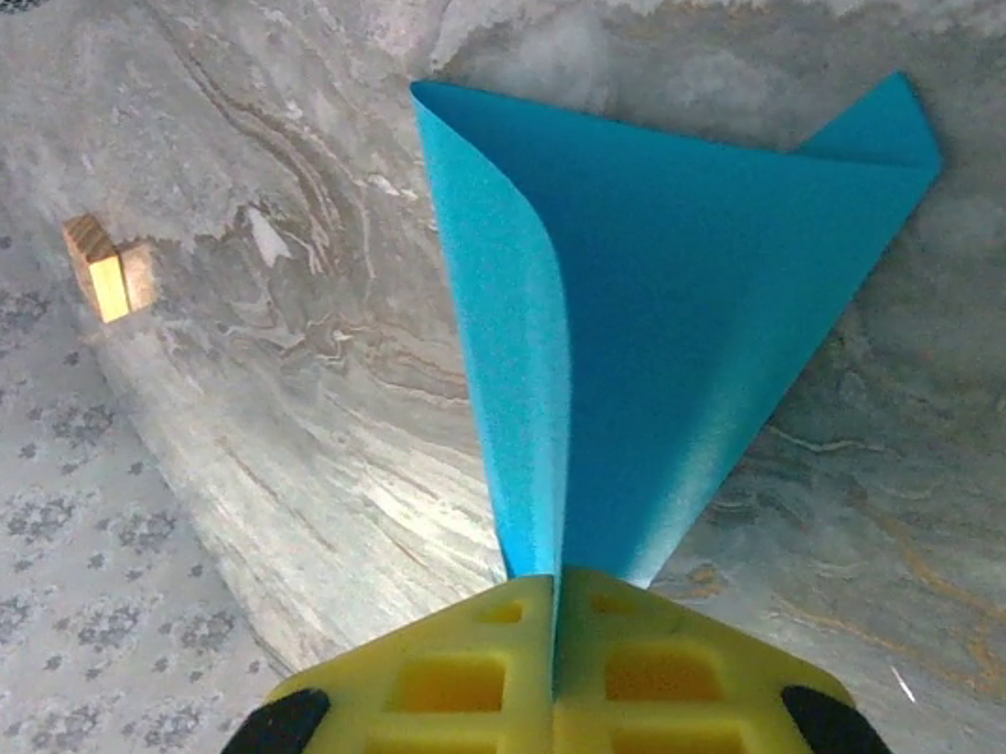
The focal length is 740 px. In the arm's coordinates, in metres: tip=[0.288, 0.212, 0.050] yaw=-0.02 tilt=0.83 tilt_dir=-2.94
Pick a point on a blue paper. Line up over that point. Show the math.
Blue paper: at (650, 282)
Going straight down, the gripper lands at: (695, 488)
Gap right in the picture ≈ -0.010 m
Gap up in the picture ≈ 0.033 m
Picture right, in the arm's axes = (cos(yaw), sin(yaw)) = (cos(-0.02), sin(-0.02)) = (1.000, -0.020)
Picture up, in the arm's axes = (-sin(yaw), cos(yaw)) = (0.020, 1.000)
Move = gap right × picture right + gap up × picture up = -0.010 × (1.000, -0.020) + 0.033 × (0.020, 1.000) = (-0.009, 0.033) m
New position = tip + move = (0.288, 0.212) + (-0.009, 0.033) = (0.279, 0.245) m
Length of the move = √((-0.009)² + 0.033²) = 0.034 m
Lined up before moving (within 0.02 m)? 0.034 ≥ 0.02, so no
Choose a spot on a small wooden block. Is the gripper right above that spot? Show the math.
Small wooden block: at (91, 250)
Going straight down, the gripper lands at: (695, 488)
Gap right in the picture ≈ -0.349 m
Gap up in the picture ≈ -0.085 m, after correcting for the viewing angle (in raw pixels, the point is above the landing spot)
Picture right, in the arm's axes = (cos(yaw), sin(yaw)) = (cos(-0.02), sin(-0.02)) = (1.000, -0.020)
Picture up, in the arm's axes = (-sin(yaw), cos(yaw)) = (0.020, 1.000)
Move = gap right × picture right + gap up × picture up = -0.349 × (1.000, -0.020) + (-0.085) × (0.020, 1.000) = (-0.351, -0.078) m
New position = tip + move = (0.288, 0.212) + (-0.351, -0.078) = (-0.063, 0.134) m
Length of the move = √((-0.351)² + (-0.078)²) = 0.360 m
Lined up (within 0.02 m)? 0.360 ≥ 0.02, so no
